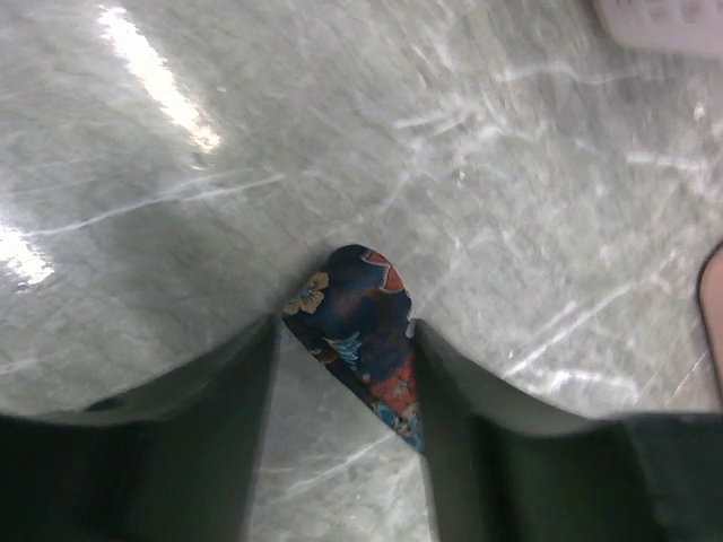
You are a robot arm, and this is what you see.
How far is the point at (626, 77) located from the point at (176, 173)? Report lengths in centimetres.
22.7 cm
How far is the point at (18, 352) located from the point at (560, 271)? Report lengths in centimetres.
23.8 cm
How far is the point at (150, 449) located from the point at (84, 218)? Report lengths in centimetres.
10.2 cm
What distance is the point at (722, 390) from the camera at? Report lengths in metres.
0.355 m
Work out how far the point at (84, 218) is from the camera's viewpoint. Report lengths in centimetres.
13.4 cm
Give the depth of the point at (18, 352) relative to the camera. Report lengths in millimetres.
134 mm
